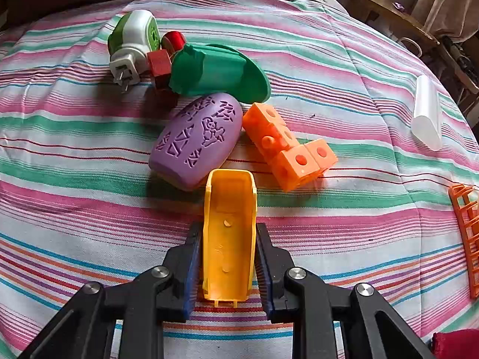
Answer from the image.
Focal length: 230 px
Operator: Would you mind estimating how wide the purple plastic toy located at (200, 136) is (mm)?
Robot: My estimate is 40 millimeters.
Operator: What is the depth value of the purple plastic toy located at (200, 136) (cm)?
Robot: 12.7 centimeters.
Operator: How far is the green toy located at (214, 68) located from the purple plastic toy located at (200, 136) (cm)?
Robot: The distance is about 4.9 centimeters.
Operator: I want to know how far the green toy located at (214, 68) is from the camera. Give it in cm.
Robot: The depth is 13.8 centimeters.
